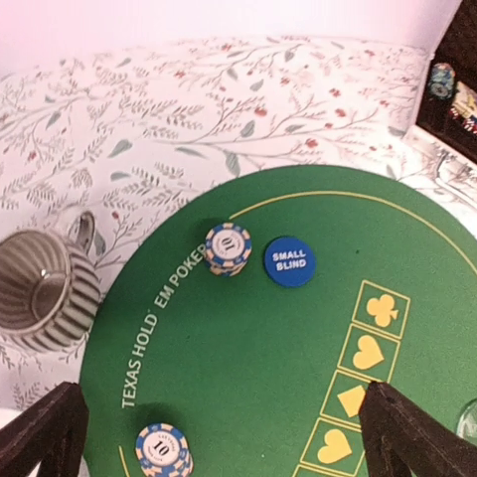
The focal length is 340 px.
Between the claim that the striped cup is further left than the blue disc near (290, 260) and the claim that the blue disc is further left than the striped cup, which is correct, the first claim or the second claim?
Answer:
The first claim
If image x increased to the left instead, would the x of the blue disc minus the x of the striped cup be positive or negative?
Answer:
Negative
